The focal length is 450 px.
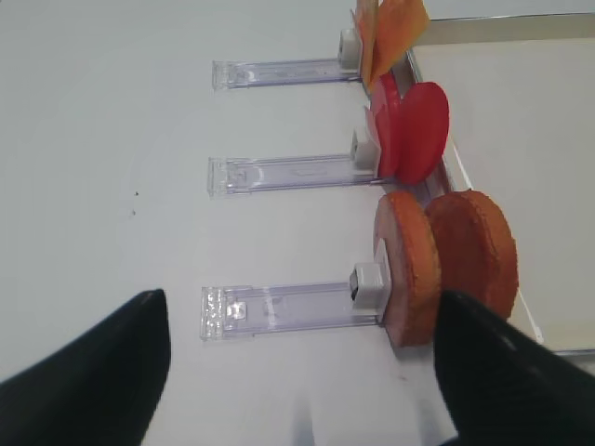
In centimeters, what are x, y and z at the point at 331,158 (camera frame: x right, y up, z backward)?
(3.0, 4.0, -41.6)

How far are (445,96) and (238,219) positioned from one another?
18.9 cm

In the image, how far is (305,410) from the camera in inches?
11.63

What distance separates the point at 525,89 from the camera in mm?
465

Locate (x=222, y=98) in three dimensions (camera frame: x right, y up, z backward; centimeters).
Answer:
(-7.7, 10.5, -46.3)

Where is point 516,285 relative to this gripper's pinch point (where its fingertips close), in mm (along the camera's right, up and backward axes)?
(119, -18, -132)

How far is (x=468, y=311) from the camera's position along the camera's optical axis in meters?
0.101

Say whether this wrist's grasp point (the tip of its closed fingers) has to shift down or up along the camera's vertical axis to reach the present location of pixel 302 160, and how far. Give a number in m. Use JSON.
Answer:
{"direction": "up", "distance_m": 0.066}

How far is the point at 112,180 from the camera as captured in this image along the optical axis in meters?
0.404

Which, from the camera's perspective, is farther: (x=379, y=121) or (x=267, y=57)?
(x=267, y=57)

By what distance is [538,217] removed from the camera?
1.239 feet

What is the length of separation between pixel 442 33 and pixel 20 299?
1.566 feet

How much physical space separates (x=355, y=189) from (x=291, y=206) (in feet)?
0.194

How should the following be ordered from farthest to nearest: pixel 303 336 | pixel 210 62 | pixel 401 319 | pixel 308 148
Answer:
1. pixel 210 62
2. pixel 308 148
3. pixel 303 336
4. pixel 401 319

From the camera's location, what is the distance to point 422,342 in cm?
27.6

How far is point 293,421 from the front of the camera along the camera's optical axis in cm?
29.2

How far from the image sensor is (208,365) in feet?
1.023

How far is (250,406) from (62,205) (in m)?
0.232

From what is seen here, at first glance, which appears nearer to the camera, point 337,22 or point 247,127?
point 247,127

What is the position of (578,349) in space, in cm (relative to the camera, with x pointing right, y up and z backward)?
(19.2, -10.1, -31.5)

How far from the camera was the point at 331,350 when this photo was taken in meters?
0.317

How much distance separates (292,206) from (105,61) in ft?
0.920

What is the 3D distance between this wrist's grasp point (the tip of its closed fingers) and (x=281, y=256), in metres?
0.240

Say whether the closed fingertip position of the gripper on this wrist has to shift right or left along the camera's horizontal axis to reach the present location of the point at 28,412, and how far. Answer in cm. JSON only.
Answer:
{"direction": "left", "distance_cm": 4.0}

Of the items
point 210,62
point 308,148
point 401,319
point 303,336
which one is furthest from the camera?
point 210,62

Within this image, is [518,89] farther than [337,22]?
No

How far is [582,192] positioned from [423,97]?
0.163 metres
